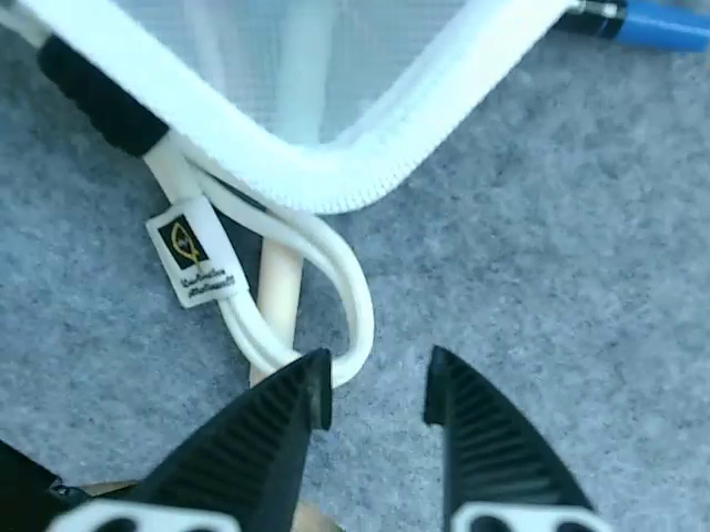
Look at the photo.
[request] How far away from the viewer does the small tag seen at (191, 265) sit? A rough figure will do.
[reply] 0.14 meters
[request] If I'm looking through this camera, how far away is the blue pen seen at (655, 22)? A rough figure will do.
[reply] 0.12 meters
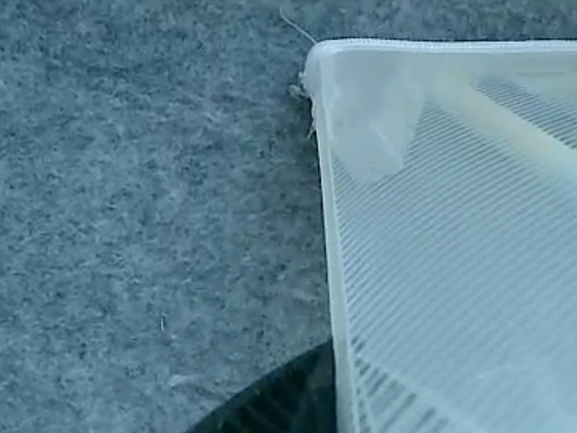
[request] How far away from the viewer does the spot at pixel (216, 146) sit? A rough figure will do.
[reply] 0.27 meters
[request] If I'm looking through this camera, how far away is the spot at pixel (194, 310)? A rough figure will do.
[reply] 0.26 meters
